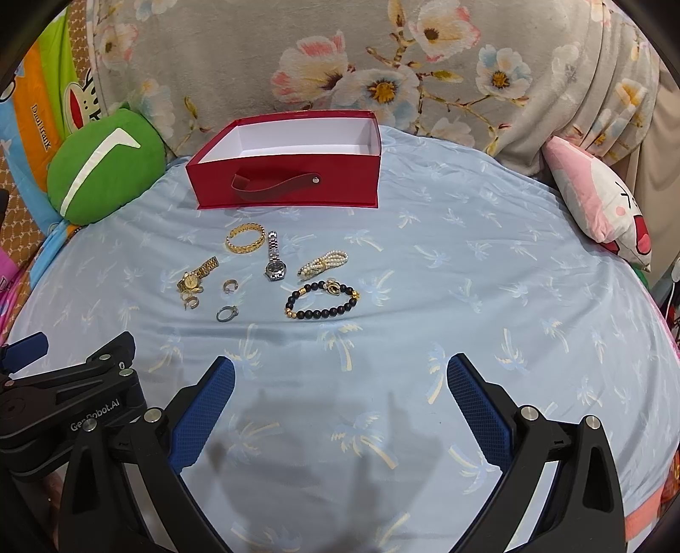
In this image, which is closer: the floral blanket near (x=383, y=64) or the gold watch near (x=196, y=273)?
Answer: the gold watch
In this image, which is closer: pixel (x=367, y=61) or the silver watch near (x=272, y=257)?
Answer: the silver watch near (x=272, y=257)
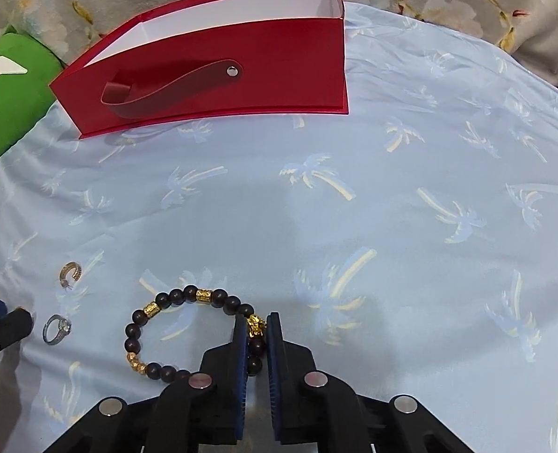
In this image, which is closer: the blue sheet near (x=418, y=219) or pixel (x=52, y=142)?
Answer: the blue sheet near (x=418, y=219)
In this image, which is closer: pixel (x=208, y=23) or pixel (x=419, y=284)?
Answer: pixel (x=419, y=284)
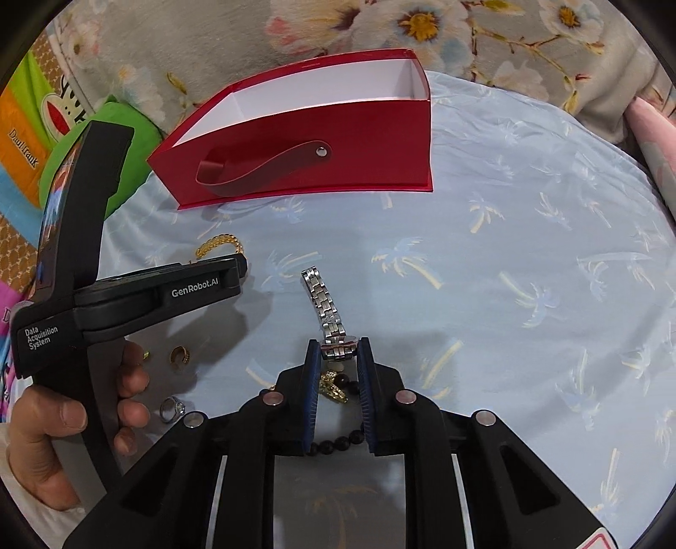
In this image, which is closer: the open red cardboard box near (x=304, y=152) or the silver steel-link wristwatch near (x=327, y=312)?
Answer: the silver steel-link wristwatch
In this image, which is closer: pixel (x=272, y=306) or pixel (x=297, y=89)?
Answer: pixel (x=272, y=306)
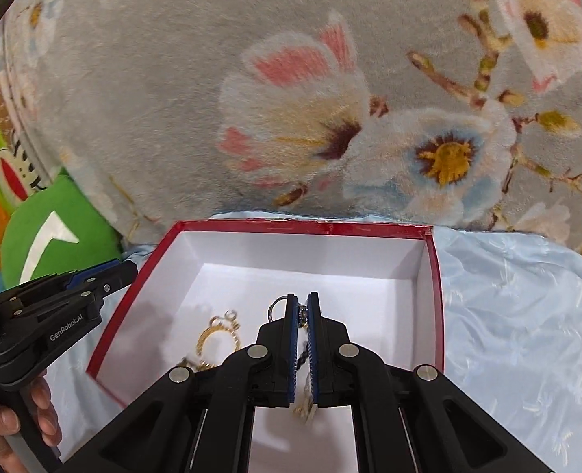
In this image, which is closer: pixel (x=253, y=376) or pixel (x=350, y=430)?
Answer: pixel (x=253, y=376)
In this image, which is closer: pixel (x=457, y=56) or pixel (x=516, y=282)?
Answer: pixel (x=457, y=56)
